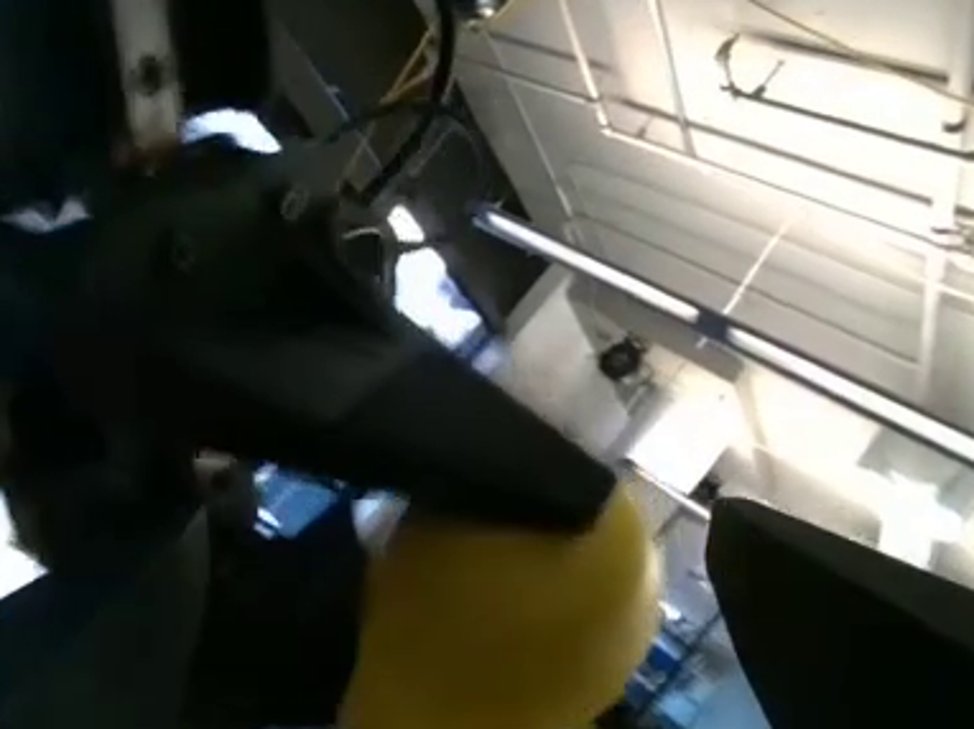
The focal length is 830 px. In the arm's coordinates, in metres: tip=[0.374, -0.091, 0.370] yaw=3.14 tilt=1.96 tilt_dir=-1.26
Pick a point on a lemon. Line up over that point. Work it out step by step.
Lemon: at (498, 618)
Spot straight below the gripper: (475, 525)
Gap right in the image ≈ 0.009 m
Gap up in the image ≈ -0.001 m
Image right, in the arm's axes = (cos(yaw), sin(yaw)) = (cos(3.14), sin(3.14)) = (-1.000, 0.002)
Image up, in the arm's axes = (-sin(yaw), cos(yaw)) = (-0.002, -1.000)
Move = gap right * image right + gap up * image up = 0.009 * (-1.000, 0.002) + (-0.001) * (-0.002, -1.000) = (-0.009, 0.001) m
New position = tip + move = (0.374, -0.091) + (-0.009, 0.001) = (0.365, -0.090) m
Distance to move = sqrt((-0.009)^2 + 0.001^2) = 0.009 m
Lined up to begin with (within 0.02 m)? 0.009 < 0.02, so yes
